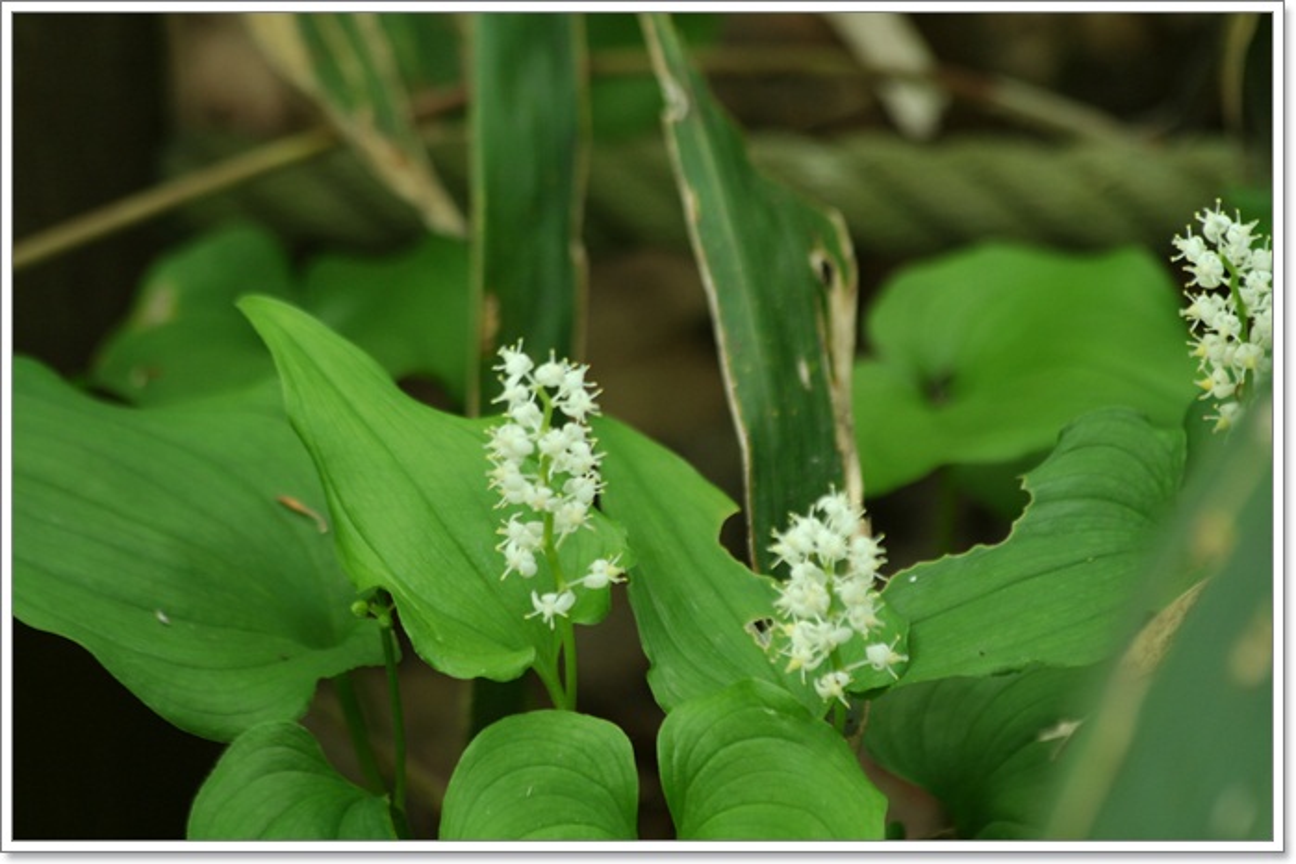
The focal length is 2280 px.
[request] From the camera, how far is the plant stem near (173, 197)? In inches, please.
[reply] 20.4 in
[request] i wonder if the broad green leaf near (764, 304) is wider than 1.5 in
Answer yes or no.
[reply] no
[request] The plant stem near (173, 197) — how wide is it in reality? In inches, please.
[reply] 0.2 in
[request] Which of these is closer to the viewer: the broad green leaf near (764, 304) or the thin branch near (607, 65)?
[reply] the broad green leaf
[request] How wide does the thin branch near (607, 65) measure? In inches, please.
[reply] 0.2 in
